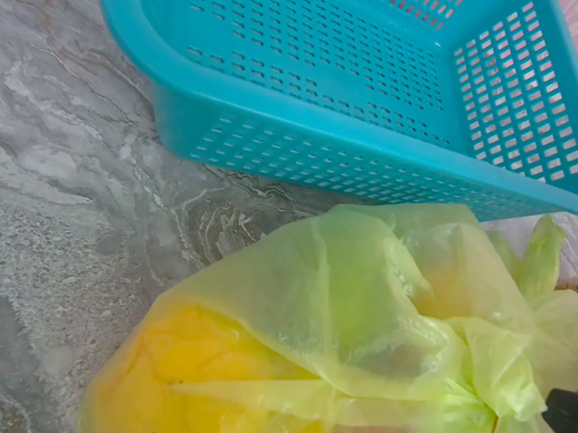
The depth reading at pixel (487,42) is 38.6 centimeters.
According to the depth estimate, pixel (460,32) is 40.6 centimeters from the camera.
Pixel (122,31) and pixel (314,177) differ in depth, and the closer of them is pixel (122,31).
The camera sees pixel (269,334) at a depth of 15.2 centimeters.
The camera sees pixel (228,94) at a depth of 14.2 centimeters.
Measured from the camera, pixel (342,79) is 33.2 centimeters away.
